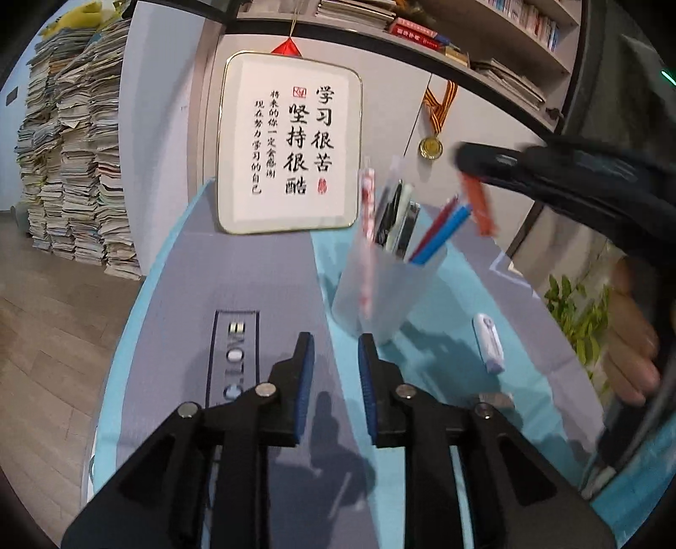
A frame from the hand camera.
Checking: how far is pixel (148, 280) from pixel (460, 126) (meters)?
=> 0.739
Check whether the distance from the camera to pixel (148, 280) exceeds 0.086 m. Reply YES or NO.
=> YES
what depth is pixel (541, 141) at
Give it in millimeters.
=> 559
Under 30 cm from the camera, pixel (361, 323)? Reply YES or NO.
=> YES
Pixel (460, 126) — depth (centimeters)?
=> 55.1
